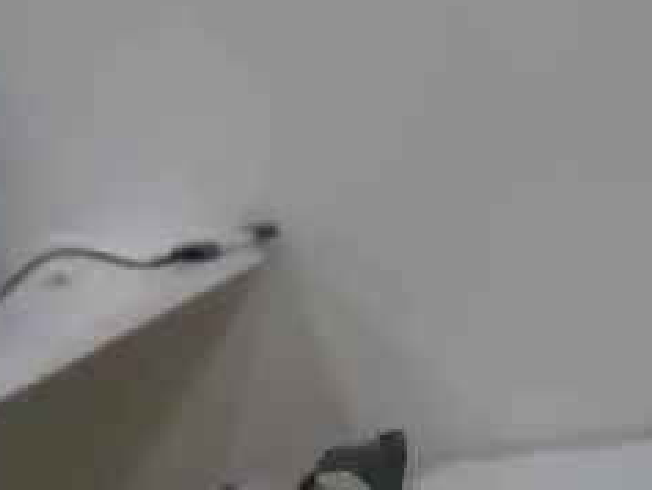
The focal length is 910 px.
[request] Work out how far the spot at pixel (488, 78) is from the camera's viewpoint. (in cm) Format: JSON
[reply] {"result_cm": 66.7}
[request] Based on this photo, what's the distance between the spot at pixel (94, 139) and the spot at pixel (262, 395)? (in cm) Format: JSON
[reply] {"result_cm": 25.4}
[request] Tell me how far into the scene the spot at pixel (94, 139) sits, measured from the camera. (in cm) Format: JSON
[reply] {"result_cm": 81.3}
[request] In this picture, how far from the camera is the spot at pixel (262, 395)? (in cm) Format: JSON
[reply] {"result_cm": 80.3}
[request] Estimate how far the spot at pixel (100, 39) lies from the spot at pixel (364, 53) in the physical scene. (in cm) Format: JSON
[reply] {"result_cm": 22.6}
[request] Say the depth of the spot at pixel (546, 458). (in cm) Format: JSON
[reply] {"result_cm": 69.4}
